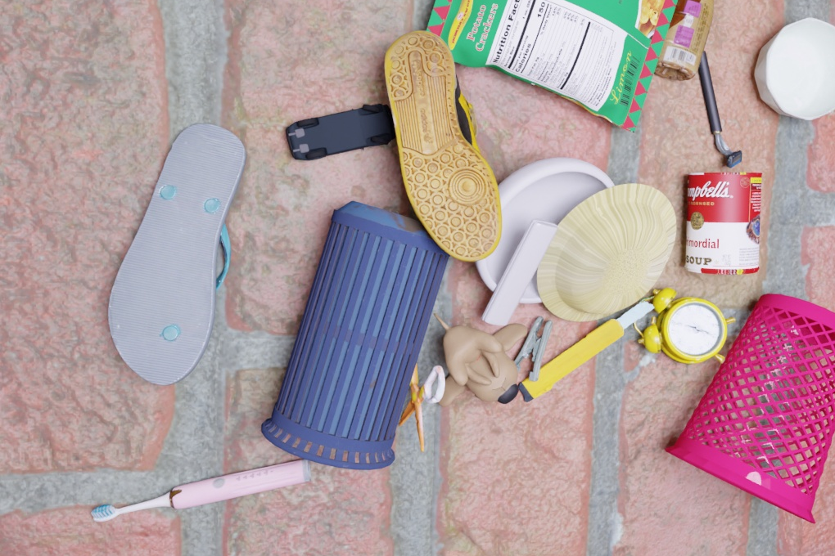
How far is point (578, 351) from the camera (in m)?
0.89
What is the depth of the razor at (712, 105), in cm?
91.2
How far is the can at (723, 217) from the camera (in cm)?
89.5
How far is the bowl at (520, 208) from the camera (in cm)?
83.3
